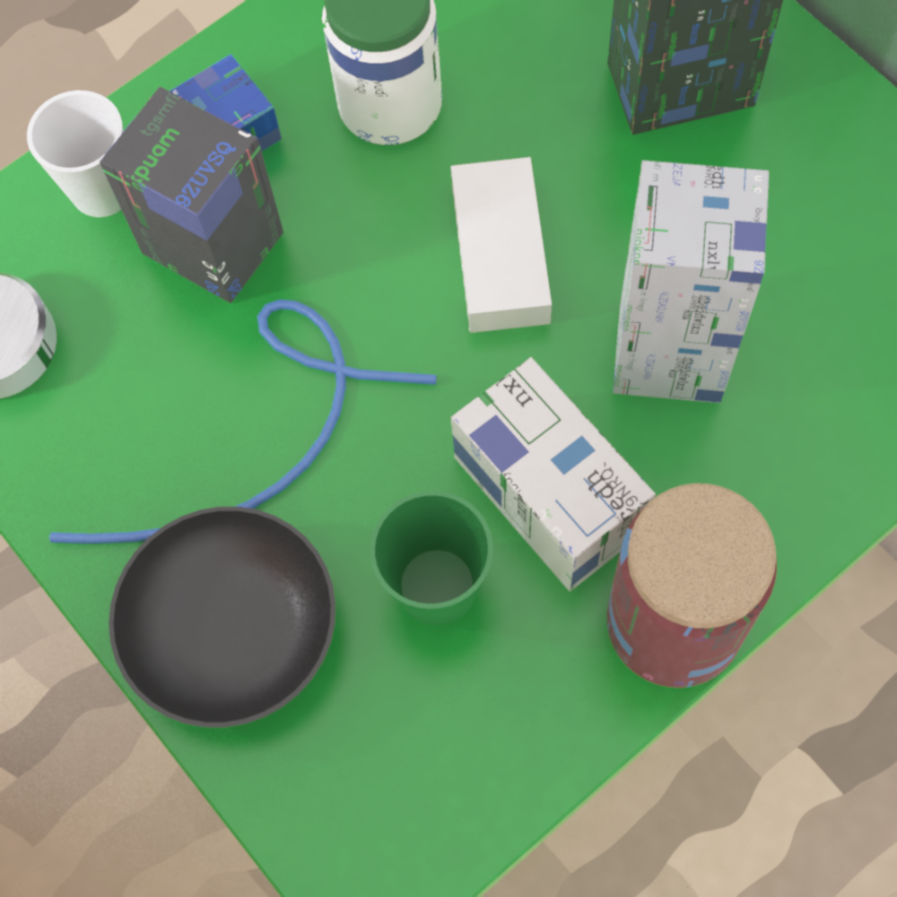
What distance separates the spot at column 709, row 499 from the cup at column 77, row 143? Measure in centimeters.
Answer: ~53.8 cm
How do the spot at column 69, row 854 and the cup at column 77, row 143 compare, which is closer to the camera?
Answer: the cup at column 77, row 143
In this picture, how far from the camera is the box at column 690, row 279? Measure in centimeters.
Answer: ~86.8 cm
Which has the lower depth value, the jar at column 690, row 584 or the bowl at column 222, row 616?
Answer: the jar
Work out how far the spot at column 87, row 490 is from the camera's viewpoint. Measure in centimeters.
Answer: ~102.0 cm
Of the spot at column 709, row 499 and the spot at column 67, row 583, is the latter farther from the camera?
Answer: yes
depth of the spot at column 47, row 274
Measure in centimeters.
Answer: ~108.1 cm
